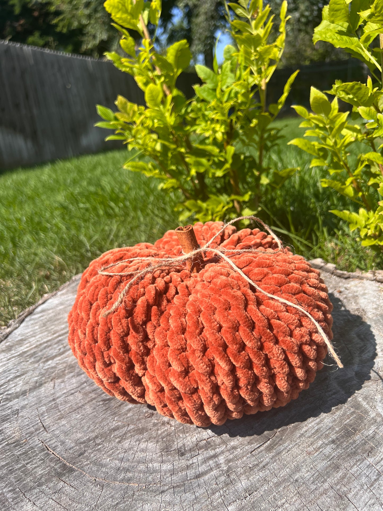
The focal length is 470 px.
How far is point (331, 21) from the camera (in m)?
0.422
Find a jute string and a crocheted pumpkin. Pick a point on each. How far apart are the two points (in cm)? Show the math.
Jute string: at (223, 256), depth ≈ 38.4 cm
Crocheted pumpkin: at (202, 328), depth ≈ 36.0 cm
Difference across the image ≈ 5.8 cm
Depth difference = 38.4 - 36.0 = 2.4 cm
Distance = sqrt(difference across the image^2 + depth difference^2) = sqrt(5.8^2 + 2.4^2) = 6.3 cm
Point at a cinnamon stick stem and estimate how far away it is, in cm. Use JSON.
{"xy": [190, 247], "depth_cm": 40.1}
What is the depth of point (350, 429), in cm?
36.0
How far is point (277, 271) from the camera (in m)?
0.387
